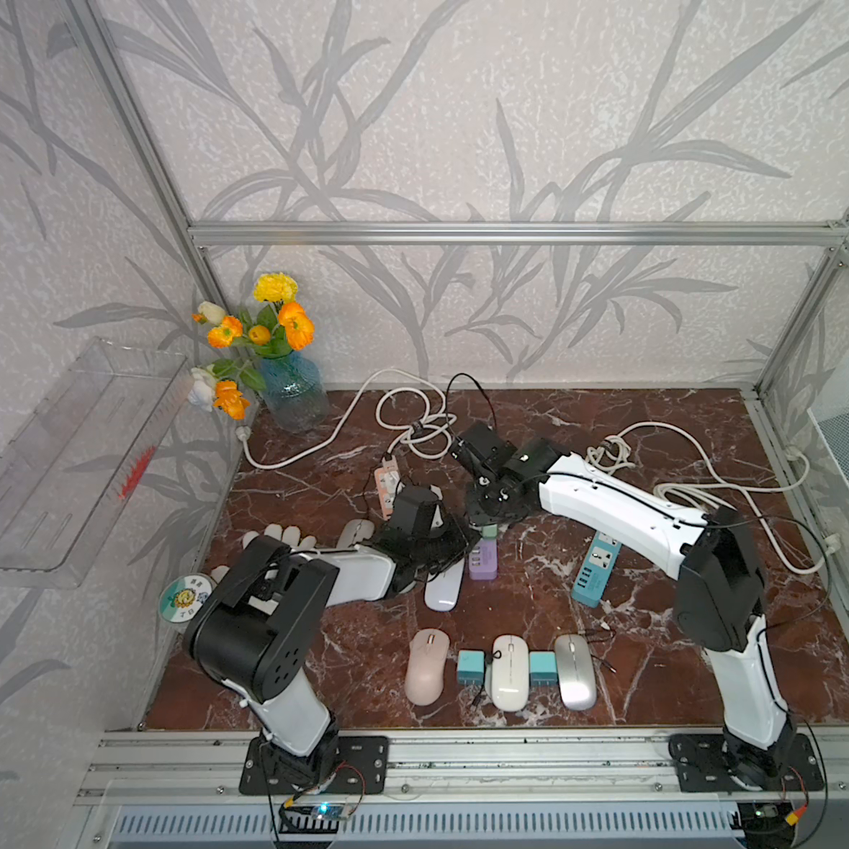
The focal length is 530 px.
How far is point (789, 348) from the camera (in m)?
1.153
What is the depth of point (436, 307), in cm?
111.5
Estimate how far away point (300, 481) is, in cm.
106.5
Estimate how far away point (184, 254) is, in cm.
96.5
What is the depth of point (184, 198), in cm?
91.6
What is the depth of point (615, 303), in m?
1.112
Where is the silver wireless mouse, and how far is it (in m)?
(575, 659), 0.827 m
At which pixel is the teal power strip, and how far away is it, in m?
(590, 587), 0.895 m
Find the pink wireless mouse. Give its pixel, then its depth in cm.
(428, 649), 82.8 cm
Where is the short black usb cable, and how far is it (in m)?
(593, 632), 0.874 m
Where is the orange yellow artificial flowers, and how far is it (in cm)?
(279, 325), 80.7 cm
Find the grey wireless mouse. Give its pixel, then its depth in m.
(354, 528), 0.975 m
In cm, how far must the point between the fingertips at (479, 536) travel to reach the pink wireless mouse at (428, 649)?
20.9
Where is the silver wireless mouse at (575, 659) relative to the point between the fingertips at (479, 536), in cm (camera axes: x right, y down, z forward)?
15.2, 16.9, -12.0
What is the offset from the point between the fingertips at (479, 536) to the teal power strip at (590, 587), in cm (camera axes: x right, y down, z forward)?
18.8, 7.8, -5.2
